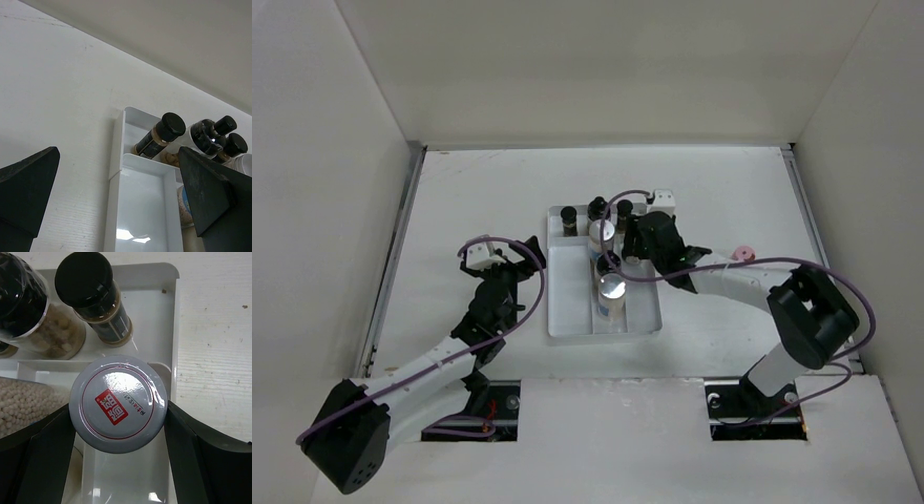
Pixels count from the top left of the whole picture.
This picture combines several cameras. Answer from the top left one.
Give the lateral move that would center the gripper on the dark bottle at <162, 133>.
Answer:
Right: 6.1cm
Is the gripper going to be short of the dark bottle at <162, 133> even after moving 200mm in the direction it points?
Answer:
Nope
